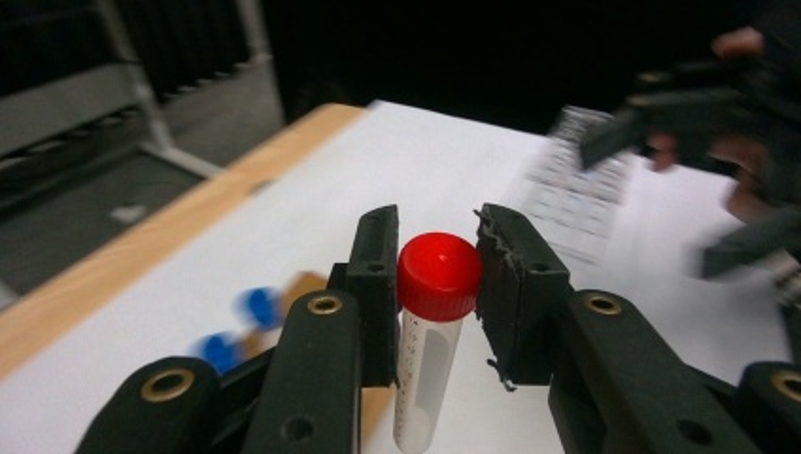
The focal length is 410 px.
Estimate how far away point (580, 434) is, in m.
0.06
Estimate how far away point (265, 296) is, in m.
0.20
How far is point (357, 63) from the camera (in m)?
1.41
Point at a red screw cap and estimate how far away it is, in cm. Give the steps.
Location: (441, 260)
Edges: (439, 233), (439, 320)
Span in the image = 320 − 233 = 87 px
Real span ≈ 2.0 cm
Depth = focal length × real span / span in the image = 410 × 2.0 / 87 = 9.4 cm
